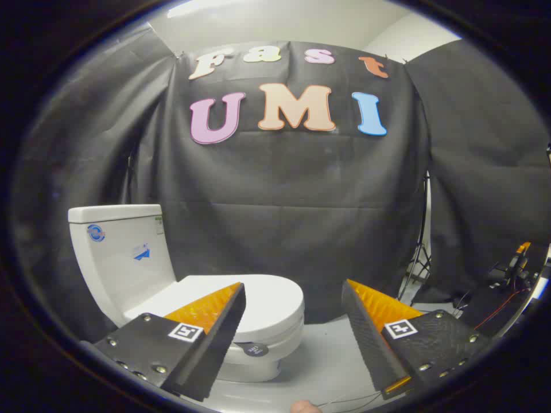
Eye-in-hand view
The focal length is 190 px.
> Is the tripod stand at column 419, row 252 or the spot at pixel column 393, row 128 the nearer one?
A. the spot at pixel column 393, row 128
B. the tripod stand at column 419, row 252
A.
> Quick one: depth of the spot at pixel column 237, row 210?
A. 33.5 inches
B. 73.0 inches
A.
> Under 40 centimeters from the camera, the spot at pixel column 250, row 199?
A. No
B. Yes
A.
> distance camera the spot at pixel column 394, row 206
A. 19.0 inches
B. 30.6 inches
B.
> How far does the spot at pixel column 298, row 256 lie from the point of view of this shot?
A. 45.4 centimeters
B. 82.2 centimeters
B.
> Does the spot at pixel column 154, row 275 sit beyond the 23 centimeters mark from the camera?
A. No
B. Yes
B.
